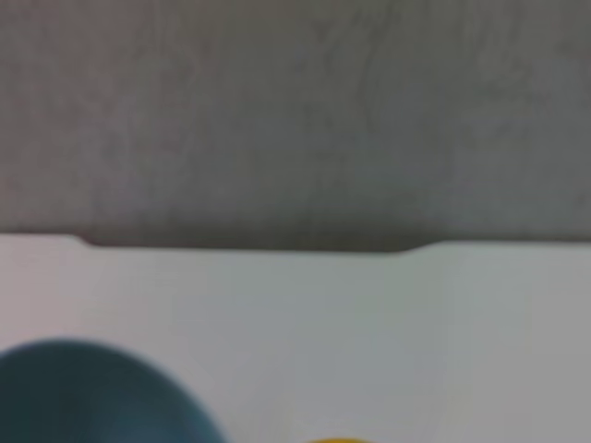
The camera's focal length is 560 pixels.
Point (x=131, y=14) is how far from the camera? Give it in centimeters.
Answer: 49.0 centimeters from the camera.
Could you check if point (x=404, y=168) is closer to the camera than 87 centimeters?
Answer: yes
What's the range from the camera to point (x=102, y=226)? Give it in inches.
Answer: It's roughly 24.5 inches from the lens.
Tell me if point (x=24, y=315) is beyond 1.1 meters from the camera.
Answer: no
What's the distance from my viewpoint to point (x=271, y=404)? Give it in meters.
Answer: It's 0.369 meters away.
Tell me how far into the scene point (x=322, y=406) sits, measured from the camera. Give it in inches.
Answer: About 14.3 inches from the camera.
